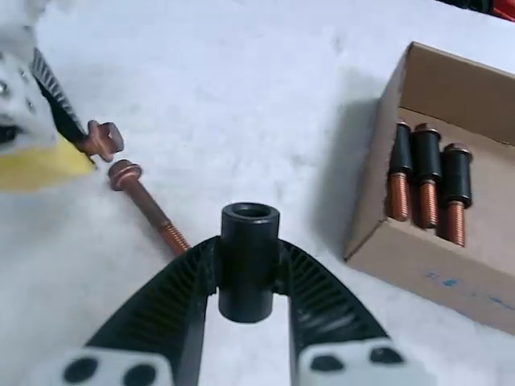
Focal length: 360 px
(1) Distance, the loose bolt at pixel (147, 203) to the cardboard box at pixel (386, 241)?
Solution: 12.6 cm.
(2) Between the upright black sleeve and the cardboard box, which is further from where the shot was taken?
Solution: The cardboard box.
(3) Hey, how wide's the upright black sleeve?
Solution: 2.4 cm.
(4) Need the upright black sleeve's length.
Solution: 4.2 cm.
